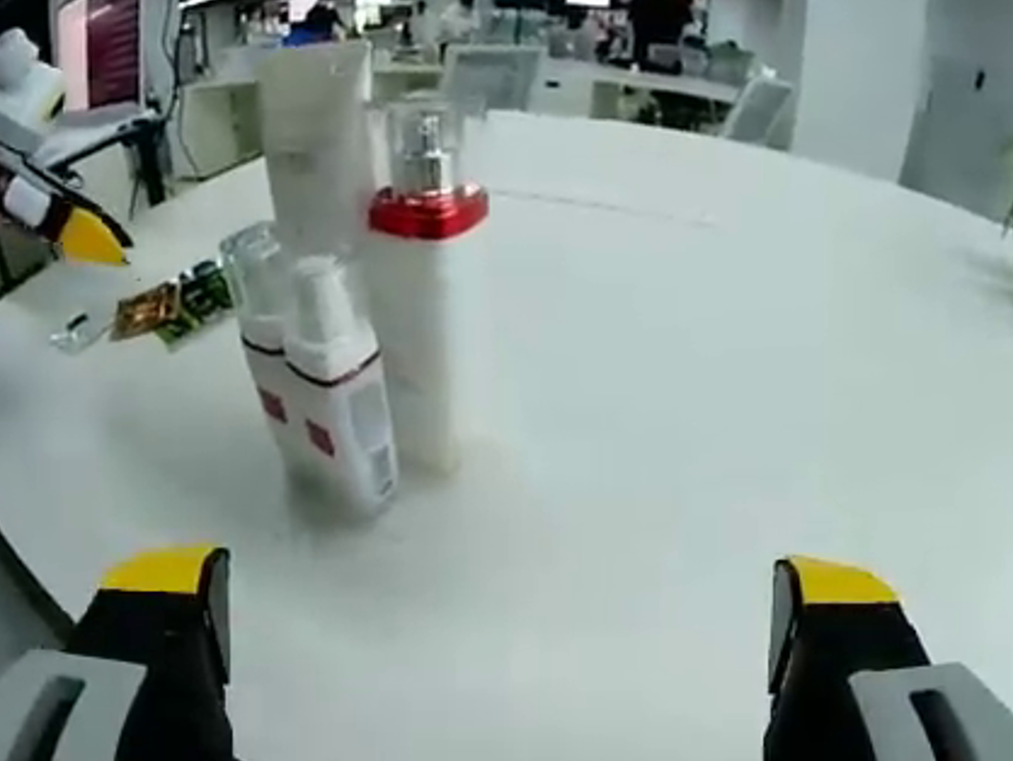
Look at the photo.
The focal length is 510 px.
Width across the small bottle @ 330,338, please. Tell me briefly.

Probably around 3.3 cm.

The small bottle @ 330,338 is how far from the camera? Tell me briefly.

16.2 cm, roughly.

